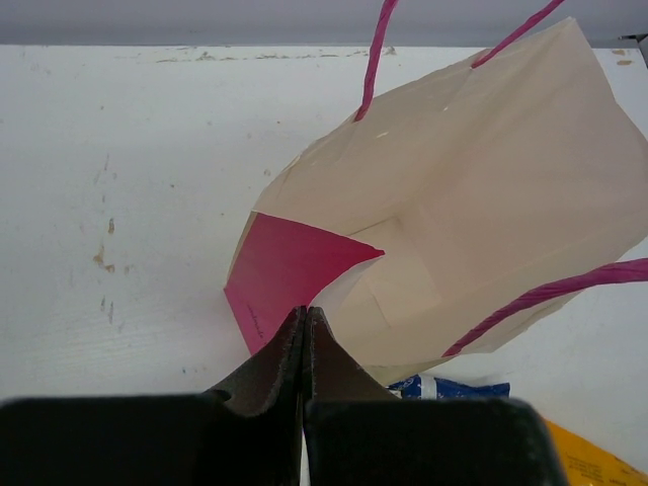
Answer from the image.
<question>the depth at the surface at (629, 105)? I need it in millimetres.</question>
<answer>594 mm.</answer>
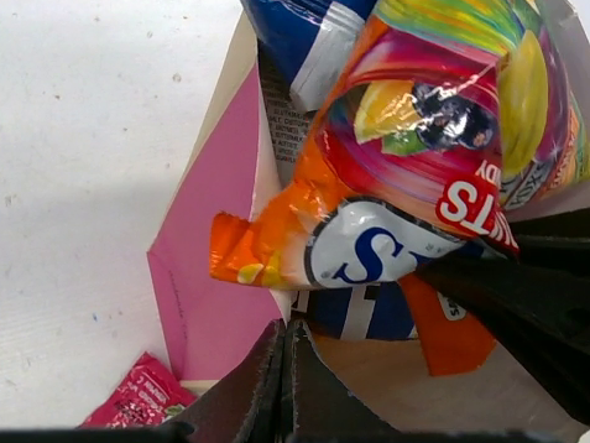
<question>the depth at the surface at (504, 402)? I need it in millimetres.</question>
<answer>204 mm.</answer>
